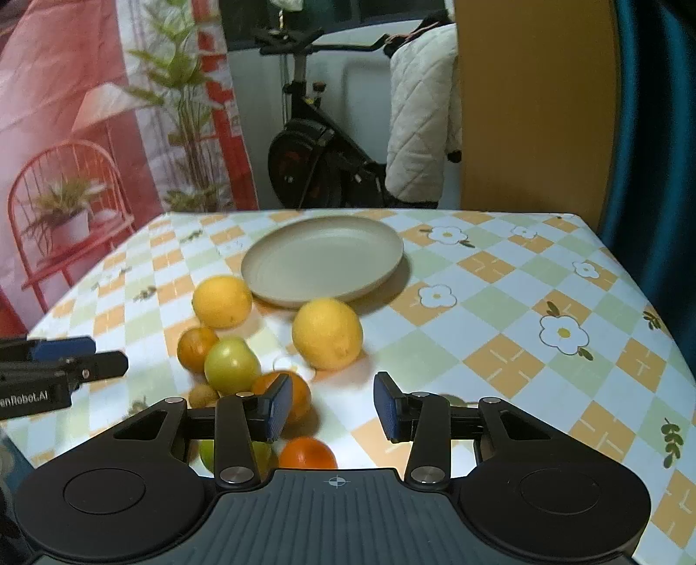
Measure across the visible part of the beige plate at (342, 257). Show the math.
Actual size: about 19.3 cm
Edge pixels: (241, 271), (402, 250)
Size in the image = sqrt((402 - 241)^2 + (271 - 250)^2) = 162 px
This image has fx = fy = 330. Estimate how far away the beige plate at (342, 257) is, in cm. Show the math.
Depth = focal length * actual size / size in the image = 330 * 19.3 / 162 = 39.3 cm
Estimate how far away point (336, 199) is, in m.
1.323
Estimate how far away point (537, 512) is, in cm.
4.0
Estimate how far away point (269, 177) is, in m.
1.597
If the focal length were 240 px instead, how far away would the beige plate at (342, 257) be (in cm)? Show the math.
Depth = focal length * actual size / size in the image = 240 * 19.3 / 162 = 28.6 cm
